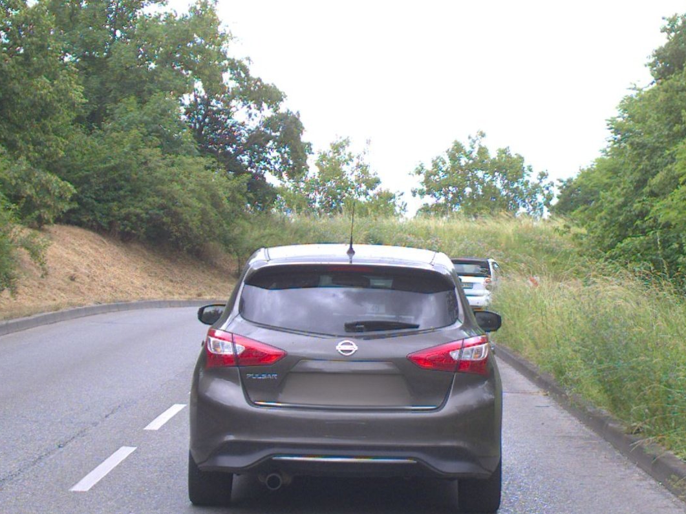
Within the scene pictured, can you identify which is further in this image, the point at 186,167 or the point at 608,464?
the point at 186,167

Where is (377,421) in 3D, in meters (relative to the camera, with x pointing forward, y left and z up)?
(11.71, -0.18, -0.86)

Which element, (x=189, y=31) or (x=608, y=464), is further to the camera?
(x=189, y=31)

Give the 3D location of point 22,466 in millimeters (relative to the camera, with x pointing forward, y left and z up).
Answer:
(14829, 2142, -1395)

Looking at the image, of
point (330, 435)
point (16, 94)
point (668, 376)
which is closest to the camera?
point (330, 435)

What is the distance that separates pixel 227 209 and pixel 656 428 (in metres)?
46.3

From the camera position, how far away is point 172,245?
61.9 meters

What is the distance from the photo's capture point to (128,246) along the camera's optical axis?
58.9 m

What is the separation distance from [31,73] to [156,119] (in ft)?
47.9

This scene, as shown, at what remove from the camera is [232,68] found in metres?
67.1

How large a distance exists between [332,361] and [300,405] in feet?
1.04

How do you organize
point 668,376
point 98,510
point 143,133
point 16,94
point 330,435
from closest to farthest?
point 330,435
point 98,510
point 668,376
point 16,94
point 143,133

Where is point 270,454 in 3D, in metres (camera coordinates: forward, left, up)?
(11.67, 0.38, -1.04)

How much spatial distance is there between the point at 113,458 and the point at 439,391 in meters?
4.32

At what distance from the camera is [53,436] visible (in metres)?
17.0

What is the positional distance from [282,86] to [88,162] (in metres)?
13.9

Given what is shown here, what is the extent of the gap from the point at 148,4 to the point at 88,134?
9323 millimetres

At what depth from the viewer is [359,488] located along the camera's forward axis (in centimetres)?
1171

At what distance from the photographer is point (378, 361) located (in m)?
11.7

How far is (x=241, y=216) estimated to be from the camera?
6302 centimetres

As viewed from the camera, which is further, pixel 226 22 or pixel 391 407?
pixel 226 22

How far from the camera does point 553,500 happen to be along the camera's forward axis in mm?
13645

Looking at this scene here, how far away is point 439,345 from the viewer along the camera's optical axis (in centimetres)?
1192
